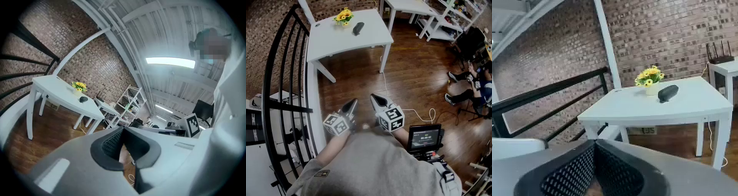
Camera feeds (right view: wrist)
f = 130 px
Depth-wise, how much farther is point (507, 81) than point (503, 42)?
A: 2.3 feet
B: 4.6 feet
A: 2.3 feet
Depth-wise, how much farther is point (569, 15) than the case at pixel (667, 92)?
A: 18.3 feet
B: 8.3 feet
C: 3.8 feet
C: 3.8 feet
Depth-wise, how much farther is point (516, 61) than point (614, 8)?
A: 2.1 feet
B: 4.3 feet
B: 4.3 feet
